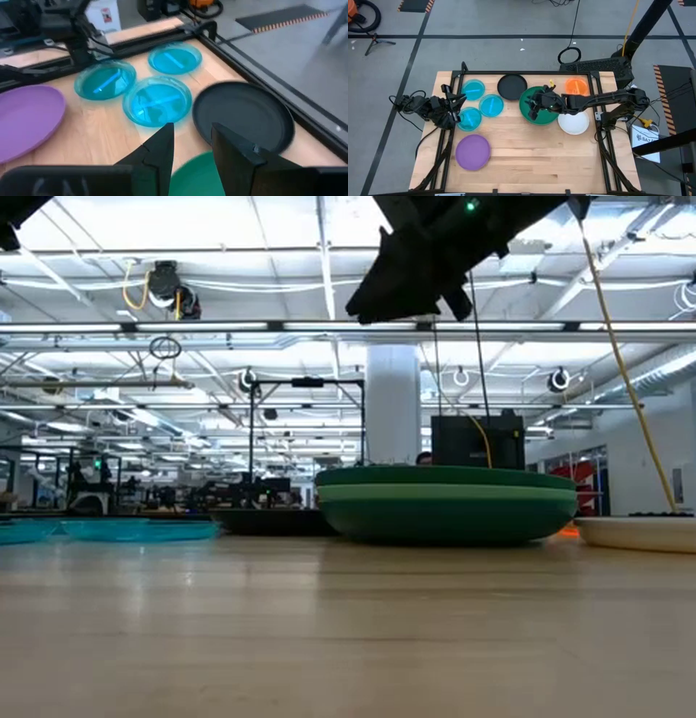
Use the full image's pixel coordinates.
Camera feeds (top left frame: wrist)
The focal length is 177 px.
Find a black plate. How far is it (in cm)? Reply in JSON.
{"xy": [243, 115], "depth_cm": 37.6}
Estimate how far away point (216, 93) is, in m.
0.402
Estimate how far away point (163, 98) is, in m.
0.412
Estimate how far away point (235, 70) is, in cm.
48.0
